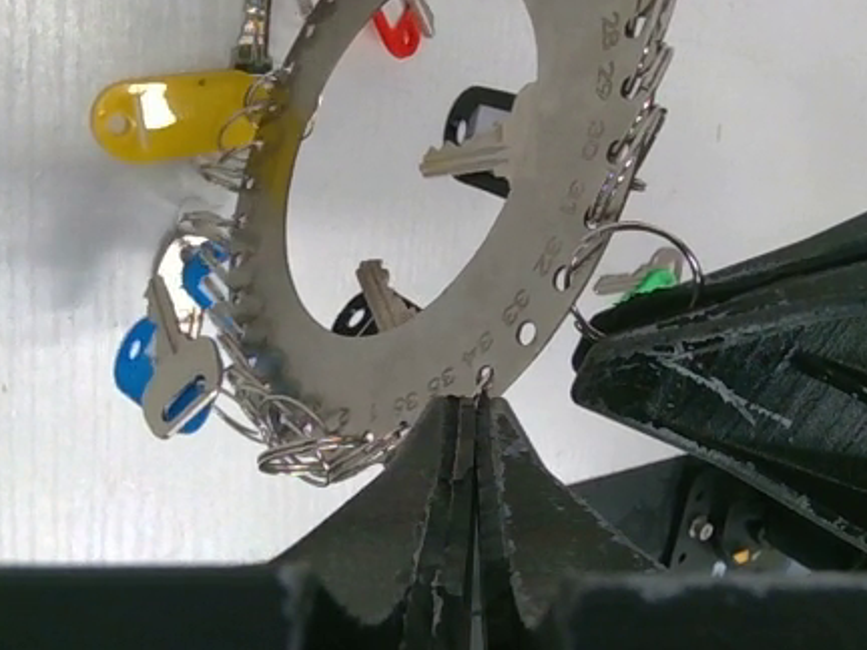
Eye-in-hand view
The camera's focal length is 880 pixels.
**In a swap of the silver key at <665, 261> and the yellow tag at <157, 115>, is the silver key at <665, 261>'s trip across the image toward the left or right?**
Left

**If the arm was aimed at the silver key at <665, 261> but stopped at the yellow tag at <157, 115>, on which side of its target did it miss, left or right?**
Left

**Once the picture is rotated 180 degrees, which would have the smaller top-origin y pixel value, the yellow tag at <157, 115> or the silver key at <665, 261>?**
The silver key

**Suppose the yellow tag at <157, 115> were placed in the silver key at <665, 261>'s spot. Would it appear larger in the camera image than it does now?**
No

